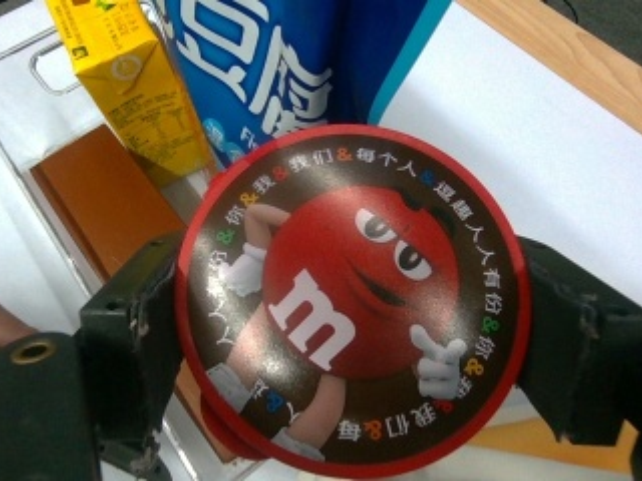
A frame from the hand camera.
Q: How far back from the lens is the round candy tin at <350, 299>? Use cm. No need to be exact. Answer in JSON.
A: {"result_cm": 8}
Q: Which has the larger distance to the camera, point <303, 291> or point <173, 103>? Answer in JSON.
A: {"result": "point <173, 103>"}
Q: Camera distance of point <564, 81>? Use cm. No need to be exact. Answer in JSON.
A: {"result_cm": 33}
